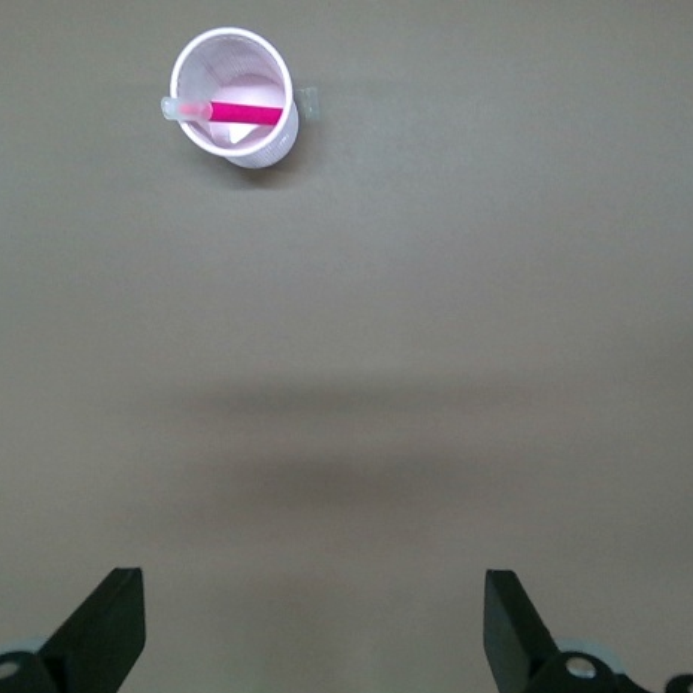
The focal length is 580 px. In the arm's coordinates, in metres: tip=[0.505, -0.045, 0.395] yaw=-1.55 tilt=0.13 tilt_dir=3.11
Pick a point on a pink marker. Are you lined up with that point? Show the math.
Pink marker: pixel (181, 111)
Spot straight below the gripper: (345, 337)
Error right in the picture ≈ -0.117 m
Error up in the picture ≈ 0.189 m
Picture right, in the arm's axes = (cos(yaw), sin(yaw)) = (cos(-1.55), sin(-1.55)) = (0.021, -1.000)
Picture up, in the arm's axes = (-sin(yaw), cos(yaw)) = (1.000, 0.021)
Move = error right · picture right + error up · picture up = -0.117 · (0.021, -1.000) + 0.189 · (1.000, 0.021) = (0.187, 0.121) m
Goal = tip + move = (0.505, -0.045) + (0.187, 0.121) = (0.692, 0.076) m
Length of the move = √(0.187² + 0.121²) = 0.223 m
Lined up (within 0.02 m)? 0.223 ≥ 0.02, so no
